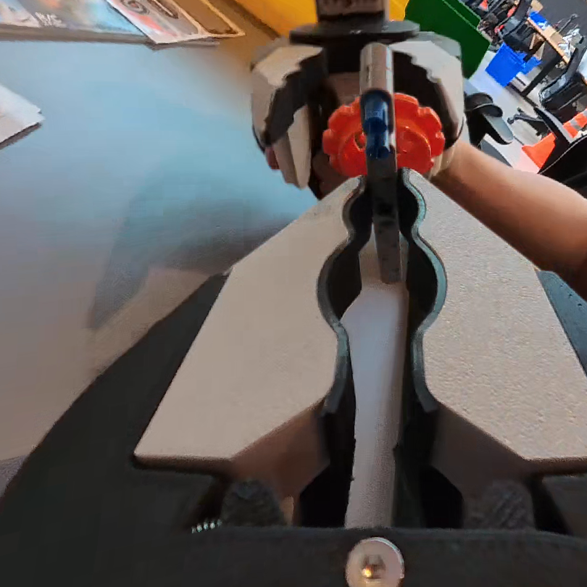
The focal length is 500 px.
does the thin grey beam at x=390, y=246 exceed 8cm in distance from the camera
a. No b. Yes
b
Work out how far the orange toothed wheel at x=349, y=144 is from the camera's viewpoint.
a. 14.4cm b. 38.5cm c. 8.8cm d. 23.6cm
a
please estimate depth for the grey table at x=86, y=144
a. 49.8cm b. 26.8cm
b
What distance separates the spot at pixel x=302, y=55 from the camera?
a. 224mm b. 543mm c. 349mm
a
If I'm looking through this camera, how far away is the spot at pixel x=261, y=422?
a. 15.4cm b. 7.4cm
b
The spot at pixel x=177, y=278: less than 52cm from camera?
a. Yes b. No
a
